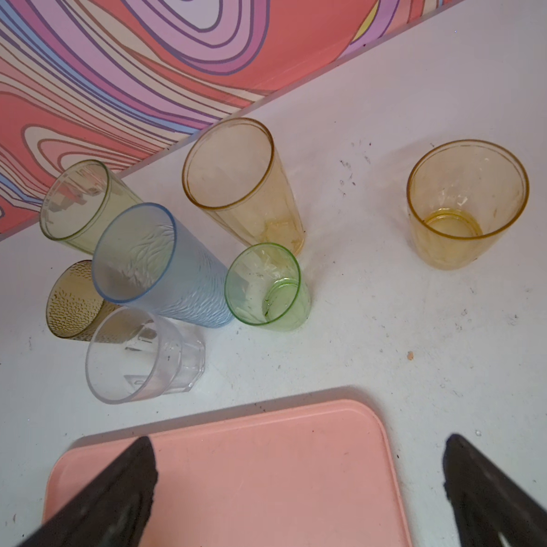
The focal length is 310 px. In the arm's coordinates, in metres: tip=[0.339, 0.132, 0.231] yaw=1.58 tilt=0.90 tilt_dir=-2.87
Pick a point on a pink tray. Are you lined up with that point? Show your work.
Pink tray: pixel (279, 481)
Where the gripper would land, going straight down: (363, 423)
Error right in the image ≈ -0.081 m
Error up in the image ≈ -0.046 m
Image right, in the arm's axes = (cos(yaw), sin(yaw)) = (cos(1.58), sin(1.58)) = (-0.009, 1.000)
Image up, in the arm's axes = (-sin(yaw), cos(yaw)) = (-1.000, -0.009)
Move = error right × image right + error up × image up = -0.081 × (-0.009, 1.000) + (-0.046) × (-1.000, -0.009) = (0.047, -0.081) m
Goal = tip + move = (0.339, 0.132) + (0.047, -0.081) = (0.386, 0.051) m
Distance to move = √(0.047² + (-0.081)²) = 0.094 m
Lined up (within 0.02 m)? 0.094 ≥ 0.02, so no
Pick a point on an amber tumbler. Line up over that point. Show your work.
Amber tumbler: pixel (457, 206)
Where the gripper would land, going straight down: (363, 423)
Error right in the image ≈ 0.114 m
Error up in the image ≈ 0.192 m
Image right, in the arm's axes = (cos(yaw), sin(yaw)) = (cos(1.58), sin(1.58)) = (-0.009, 1.000)
Image up, in the arm's axes = (-sin(yaw), cos(yaw)) = (-1.000, -0.009)
Move = error right × image right + error up × image up = 0.114 × (-0.009, 1.000) + 0.192 × (-1.000, -0.009) = (-0.193, 0.112) m
Goal = tip + move = (0.339, 0.132) + (-0.193, 0.112) = (0.146, 0.244) m
Distance to move = √((-0.193)² + 0.112²) = 0.223 m
Lined up already (within 0.02 m)? 0.223 ≥ 0.02, so no
